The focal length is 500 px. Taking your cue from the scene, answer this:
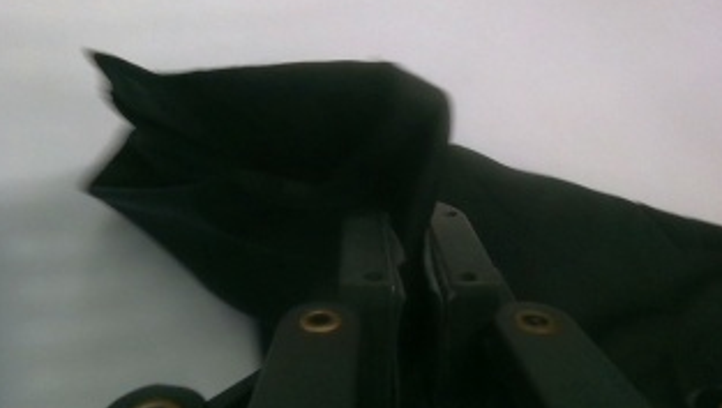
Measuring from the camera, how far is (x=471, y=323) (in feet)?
0.247

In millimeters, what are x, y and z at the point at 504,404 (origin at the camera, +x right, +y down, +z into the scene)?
(20, 28, 70)

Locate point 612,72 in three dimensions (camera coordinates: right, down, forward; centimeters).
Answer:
(16.5, -8.6, 33.1)

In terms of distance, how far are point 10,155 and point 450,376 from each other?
17.3cm

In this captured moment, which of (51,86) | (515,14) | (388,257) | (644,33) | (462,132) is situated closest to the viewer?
(388,257)

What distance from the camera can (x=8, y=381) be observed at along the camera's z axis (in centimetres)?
14.4

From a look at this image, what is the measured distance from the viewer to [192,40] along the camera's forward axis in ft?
0.731

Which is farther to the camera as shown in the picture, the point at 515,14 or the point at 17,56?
the point at 515,14

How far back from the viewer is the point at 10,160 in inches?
6.76

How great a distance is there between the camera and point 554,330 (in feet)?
0.226

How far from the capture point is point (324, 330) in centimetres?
7.0

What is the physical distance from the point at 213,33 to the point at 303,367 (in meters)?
0.203

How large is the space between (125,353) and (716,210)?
328 mm

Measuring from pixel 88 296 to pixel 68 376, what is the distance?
0.084 ft

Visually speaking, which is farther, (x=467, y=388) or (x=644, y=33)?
(x=644, y=33)

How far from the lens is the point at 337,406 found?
0.182ft

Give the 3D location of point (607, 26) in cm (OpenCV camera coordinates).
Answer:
(17.3, -12.5, 35.5)

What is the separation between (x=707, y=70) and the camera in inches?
14.84

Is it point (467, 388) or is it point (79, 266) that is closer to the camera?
point (467, 388)

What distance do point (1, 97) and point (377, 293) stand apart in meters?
0.178

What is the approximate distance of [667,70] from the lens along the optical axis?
357 mm

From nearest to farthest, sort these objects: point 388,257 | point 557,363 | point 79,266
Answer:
point 557,363
point 388,257
point 79,266
